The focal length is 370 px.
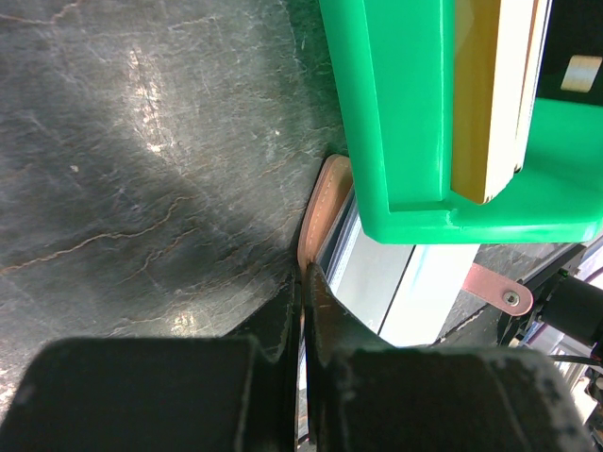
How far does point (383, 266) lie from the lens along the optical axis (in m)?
0.18

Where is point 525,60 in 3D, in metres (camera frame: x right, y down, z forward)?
(0.056, -0.042, 0.091)

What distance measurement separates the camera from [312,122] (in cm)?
12.7

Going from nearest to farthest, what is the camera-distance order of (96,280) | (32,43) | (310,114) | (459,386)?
(459,386)
(32,43)
(96,280)
(310,114)

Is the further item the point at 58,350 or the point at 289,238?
the point at 289,238

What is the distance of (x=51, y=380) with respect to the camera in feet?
0.11

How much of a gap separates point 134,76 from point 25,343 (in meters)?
0.07

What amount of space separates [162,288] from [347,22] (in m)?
0.09

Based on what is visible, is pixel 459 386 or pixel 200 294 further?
pixel 200 294

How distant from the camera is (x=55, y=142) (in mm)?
84

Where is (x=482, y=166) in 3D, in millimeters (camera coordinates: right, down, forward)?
(49, -16, 99)

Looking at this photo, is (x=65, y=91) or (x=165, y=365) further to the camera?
(x=65, y=91)

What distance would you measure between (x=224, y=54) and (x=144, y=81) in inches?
0.88

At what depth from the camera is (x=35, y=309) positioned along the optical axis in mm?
96

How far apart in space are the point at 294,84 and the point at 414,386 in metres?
0.10

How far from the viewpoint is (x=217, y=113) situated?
0.345 feet

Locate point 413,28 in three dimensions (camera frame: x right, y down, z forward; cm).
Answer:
(2.6, -4.6, 8.5)

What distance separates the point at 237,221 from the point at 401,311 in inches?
5.08

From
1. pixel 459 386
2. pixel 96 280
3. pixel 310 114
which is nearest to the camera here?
pixel 459 386

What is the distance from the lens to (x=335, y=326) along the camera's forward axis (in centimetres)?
8.5

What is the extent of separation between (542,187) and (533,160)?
11 millimetres

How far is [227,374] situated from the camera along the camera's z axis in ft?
0.11

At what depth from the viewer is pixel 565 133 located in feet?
0.39
